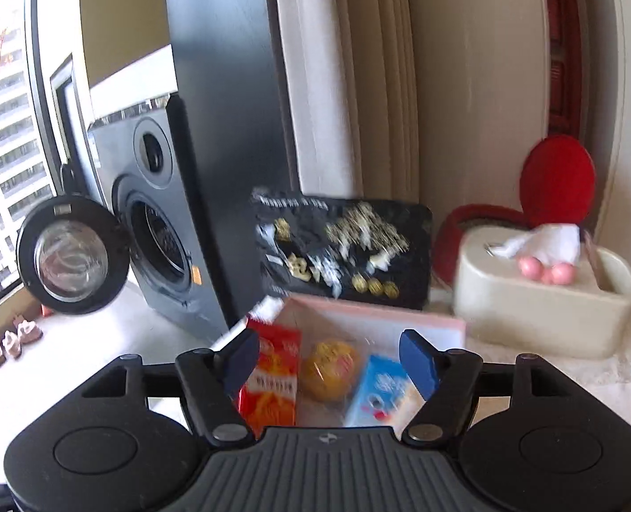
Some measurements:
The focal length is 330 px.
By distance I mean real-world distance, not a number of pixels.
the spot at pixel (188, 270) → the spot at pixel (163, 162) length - 34.5 cm
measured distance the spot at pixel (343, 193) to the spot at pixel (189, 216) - 47.4 cm
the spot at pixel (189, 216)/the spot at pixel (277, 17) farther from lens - the spot at pixel (189, 216)
